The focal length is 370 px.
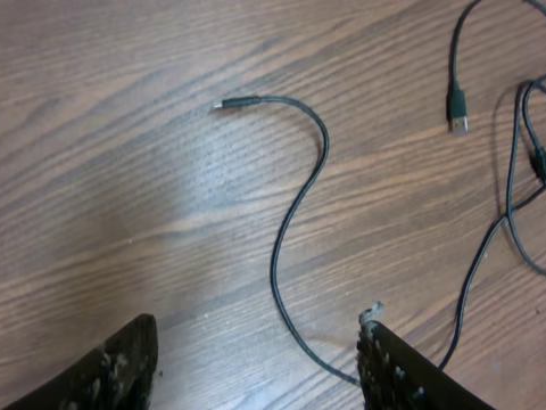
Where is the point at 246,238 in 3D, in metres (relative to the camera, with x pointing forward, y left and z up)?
(0.317, 0.023, -0.029)

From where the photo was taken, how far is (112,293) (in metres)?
0.290

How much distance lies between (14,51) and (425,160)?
14.15 inches

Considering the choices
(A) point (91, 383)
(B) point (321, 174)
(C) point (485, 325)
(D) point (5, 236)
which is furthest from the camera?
(C) point (485, 325)

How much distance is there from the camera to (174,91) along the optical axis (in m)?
0.298

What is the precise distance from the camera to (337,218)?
1.110 feet

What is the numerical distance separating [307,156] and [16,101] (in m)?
0.232

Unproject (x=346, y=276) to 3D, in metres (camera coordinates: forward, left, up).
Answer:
(0.342, -0.067, -0.066)

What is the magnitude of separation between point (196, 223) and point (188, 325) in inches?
3.34

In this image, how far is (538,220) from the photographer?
0.398 metres

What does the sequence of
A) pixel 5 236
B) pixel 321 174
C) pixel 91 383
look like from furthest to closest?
pixel 321 174
pixel 5 236
pixel 91 383

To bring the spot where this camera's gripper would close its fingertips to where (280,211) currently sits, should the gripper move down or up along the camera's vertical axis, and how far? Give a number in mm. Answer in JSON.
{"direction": "up", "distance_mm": 28}

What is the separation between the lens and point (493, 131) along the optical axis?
0.379 metres

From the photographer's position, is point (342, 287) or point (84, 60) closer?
point (84, 60)

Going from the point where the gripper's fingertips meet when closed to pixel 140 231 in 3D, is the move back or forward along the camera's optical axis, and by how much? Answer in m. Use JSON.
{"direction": "forward", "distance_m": 0.199}

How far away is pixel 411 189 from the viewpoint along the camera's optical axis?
0.357m

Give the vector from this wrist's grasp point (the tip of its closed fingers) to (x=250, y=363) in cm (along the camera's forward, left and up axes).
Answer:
(22.6, 1.6, -10.5)

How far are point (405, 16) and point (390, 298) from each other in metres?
0.268

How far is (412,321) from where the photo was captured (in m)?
0.362

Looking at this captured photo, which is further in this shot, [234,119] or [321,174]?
[321,174]

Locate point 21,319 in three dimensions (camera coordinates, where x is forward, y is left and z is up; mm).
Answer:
(274, 191, -87)

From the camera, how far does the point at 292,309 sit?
1.082ft

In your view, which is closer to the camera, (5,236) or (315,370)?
(5,236)

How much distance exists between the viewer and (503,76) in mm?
381

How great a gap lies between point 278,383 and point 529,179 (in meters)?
0.331

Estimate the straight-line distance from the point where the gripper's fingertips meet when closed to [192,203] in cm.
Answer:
22.1

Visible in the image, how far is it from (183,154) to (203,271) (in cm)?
9.8
